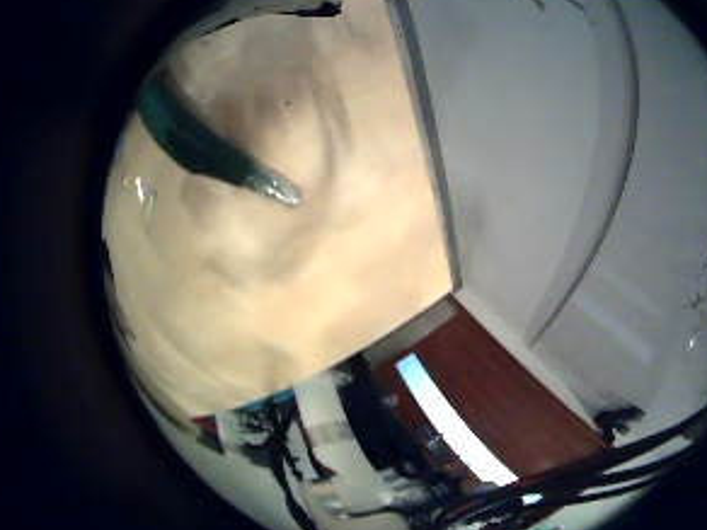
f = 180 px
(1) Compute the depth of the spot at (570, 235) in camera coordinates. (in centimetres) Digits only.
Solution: 29
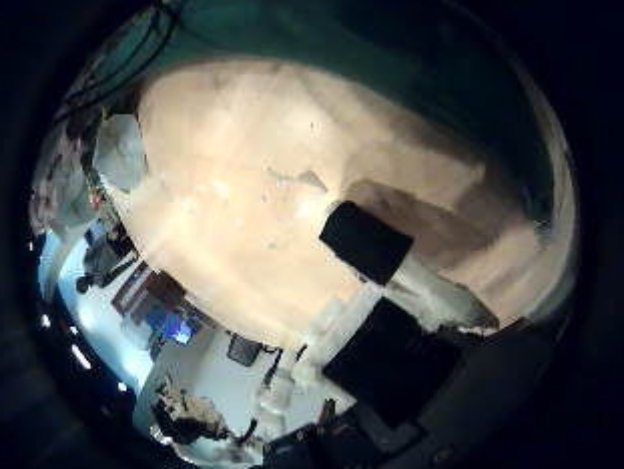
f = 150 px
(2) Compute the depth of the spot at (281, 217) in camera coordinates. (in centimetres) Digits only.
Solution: 7
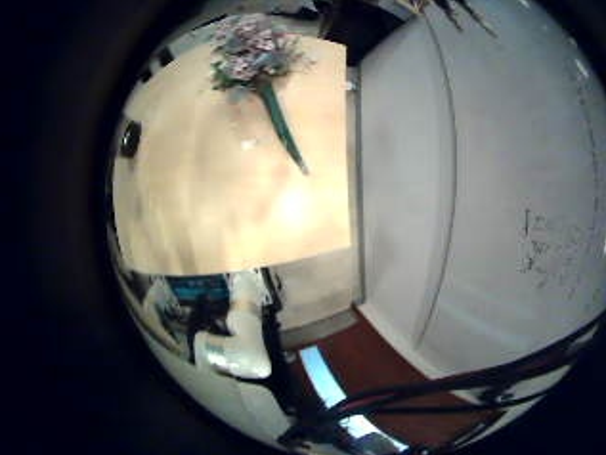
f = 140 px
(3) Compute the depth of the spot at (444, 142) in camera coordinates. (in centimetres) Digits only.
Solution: 33
